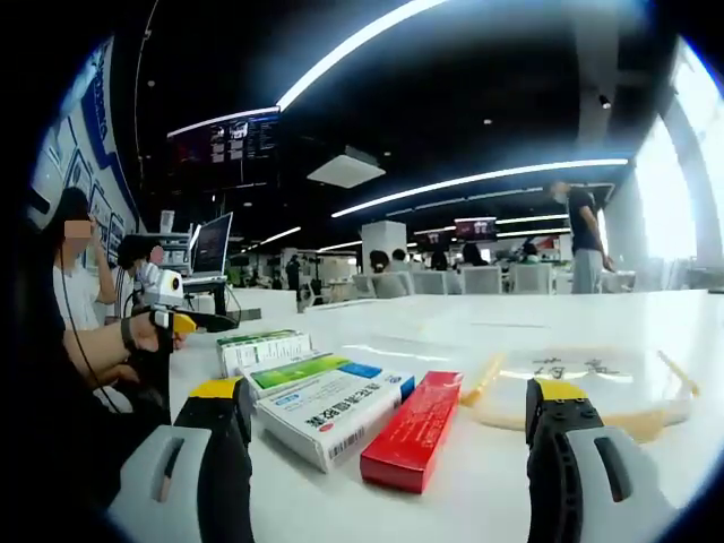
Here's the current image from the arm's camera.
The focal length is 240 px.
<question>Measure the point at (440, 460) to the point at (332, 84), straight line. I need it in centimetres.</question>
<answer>292.0 centimetres</answer>
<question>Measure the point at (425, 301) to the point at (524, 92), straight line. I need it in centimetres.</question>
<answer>289.0 centimetres</answer>
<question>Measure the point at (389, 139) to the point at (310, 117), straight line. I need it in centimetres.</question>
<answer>120.8 centimetres</answer>
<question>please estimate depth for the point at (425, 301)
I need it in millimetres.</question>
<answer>1029 millimetres</answer>
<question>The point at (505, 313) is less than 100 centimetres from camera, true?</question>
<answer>yes</answer>
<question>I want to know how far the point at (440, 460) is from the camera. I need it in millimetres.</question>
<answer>127 millimetres</answer>
